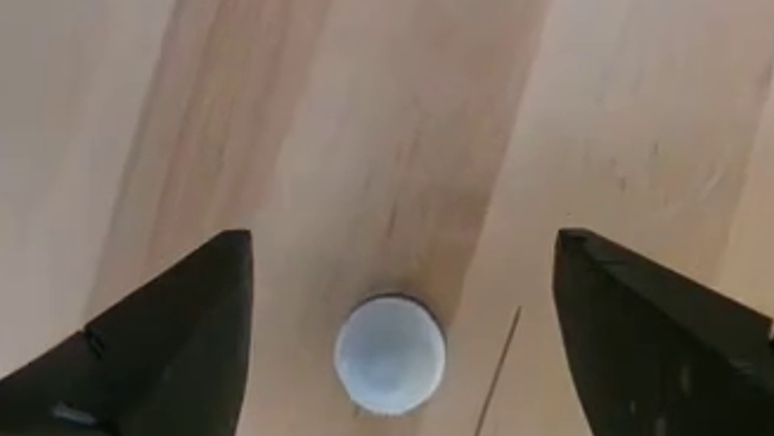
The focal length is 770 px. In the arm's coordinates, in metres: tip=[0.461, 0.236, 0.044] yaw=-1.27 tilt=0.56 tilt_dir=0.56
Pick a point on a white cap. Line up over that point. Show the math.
White cap: at (389, 356)
Where the gripper would land: (435, 276)
Gap right in the image ≈ -0.006 m
Gap up in the image ≈ -0.012 m
Image right, in the arm's axes = (cos(yaw), sin(yaw)) = (cos(-1.27), sin(-1.27)) = (0.296, -0.955)
Image up, in the arm's axes = (-sin(yaw), cos(yaw)) = (0.955, 0.296)
Move = gap right × image right + gap up × image up = -0.006 × (0.296, -0.955) + (-0.012) × (0.955, 0.296) = (-0.013, 0.002) m
Target = tip + move = (0.461, 0.236) + (-0.013, 0.002) = (0.448, 0.238) m
Distance to move = √((-0.013)² + 0.002²) = 0.013 m
Lined up to begin with (within 0.02 m)? 0.013 < 0.02, so yes
